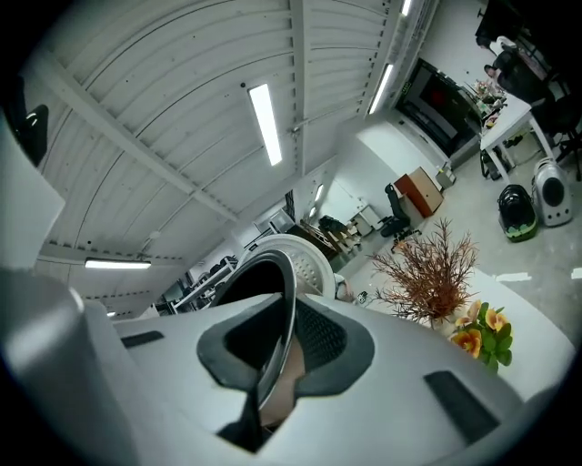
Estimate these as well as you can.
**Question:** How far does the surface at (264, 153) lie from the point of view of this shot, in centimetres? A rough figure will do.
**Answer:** 222 centimetres

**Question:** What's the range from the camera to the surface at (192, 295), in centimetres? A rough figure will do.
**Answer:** 252 centimetres

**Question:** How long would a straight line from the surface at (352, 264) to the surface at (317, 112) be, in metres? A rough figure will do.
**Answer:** 3.32 metres

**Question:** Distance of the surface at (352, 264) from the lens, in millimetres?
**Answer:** 3074 millimetres

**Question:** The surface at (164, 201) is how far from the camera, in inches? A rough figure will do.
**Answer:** 62 inches

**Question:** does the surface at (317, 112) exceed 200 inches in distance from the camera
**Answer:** No

